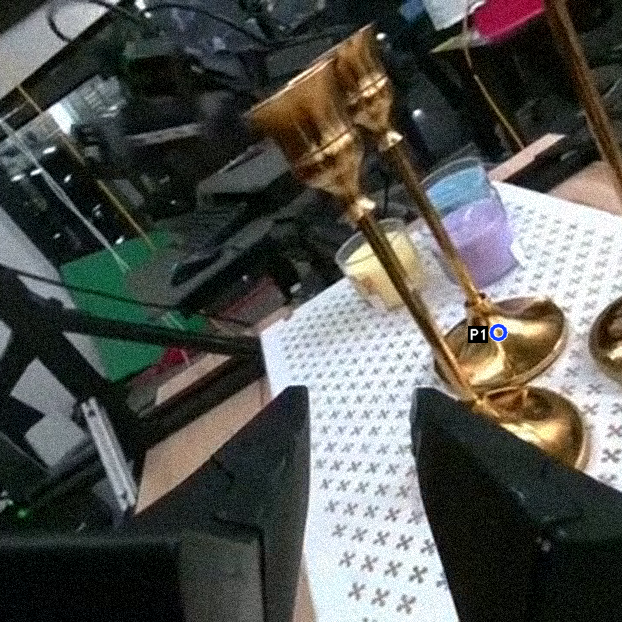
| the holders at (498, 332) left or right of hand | Right. |
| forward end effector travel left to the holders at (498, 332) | 5.6 in. |
